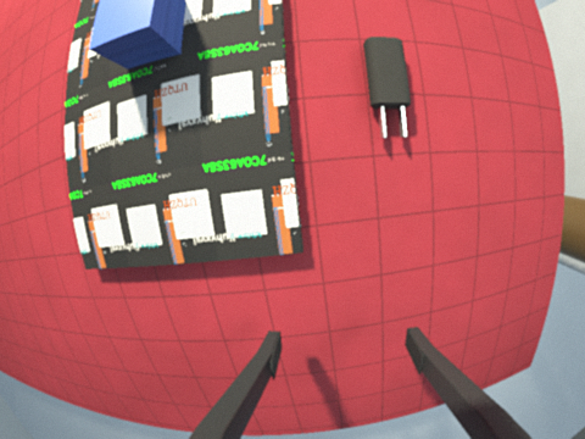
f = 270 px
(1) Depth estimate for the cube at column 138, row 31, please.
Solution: around 0.097 m
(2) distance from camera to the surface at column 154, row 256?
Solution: around 0.161 m
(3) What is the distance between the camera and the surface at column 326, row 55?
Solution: around 0.145 m
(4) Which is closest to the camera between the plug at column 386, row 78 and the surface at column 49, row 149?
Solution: the plug at column 386, row 78
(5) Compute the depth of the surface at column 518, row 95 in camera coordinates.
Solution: around 0.140 m
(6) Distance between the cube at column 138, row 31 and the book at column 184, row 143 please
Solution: around 0.071 m
